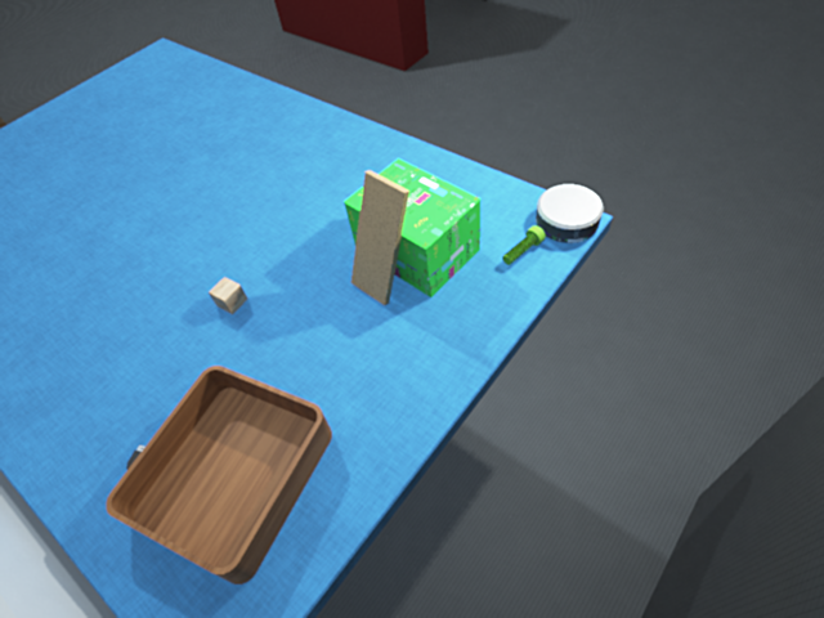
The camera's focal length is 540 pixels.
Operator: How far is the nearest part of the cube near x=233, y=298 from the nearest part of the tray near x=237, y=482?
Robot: 10.7 cm
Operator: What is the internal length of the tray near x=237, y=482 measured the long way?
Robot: 16.5 cm
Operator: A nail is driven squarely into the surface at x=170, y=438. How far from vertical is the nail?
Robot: 90°
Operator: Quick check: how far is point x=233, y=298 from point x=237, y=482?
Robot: 23.8 cm
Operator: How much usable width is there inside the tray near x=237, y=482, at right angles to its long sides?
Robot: 14.5 cm
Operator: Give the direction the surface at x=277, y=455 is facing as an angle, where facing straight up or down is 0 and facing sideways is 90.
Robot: 0°
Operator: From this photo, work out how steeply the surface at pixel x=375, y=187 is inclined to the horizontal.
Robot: 66°
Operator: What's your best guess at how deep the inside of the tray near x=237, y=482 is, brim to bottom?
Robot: 4.2 cm
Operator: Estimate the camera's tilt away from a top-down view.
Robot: 37°
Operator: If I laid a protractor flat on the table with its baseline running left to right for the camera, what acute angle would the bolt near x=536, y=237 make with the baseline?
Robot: 43°
